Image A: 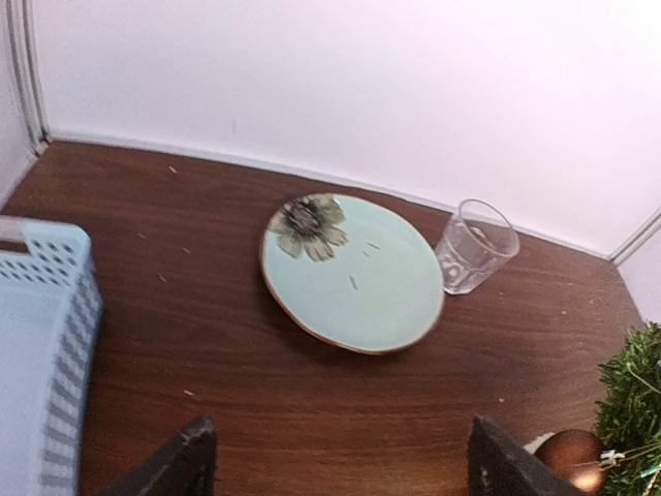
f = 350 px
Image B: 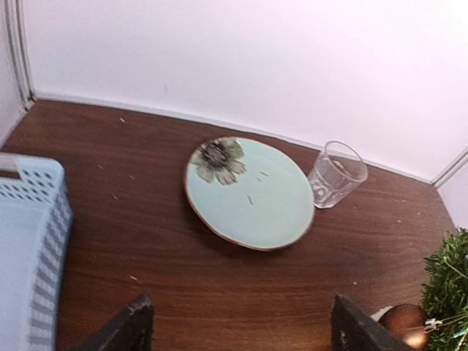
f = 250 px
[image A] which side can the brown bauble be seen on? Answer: right
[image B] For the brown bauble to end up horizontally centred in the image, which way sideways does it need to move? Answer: left
